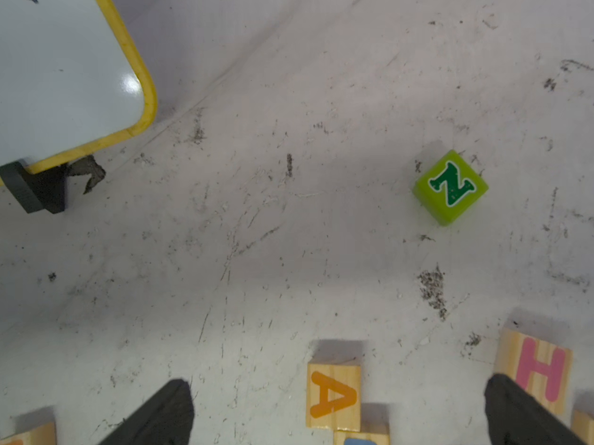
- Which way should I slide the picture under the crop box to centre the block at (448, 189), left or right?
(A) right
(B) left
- (B)
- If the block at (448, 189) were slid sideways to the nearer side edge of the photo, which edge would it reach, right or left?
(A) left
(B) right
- (B)
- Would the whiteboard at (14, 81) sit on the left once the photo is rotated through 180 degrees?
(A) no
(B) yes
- (A)
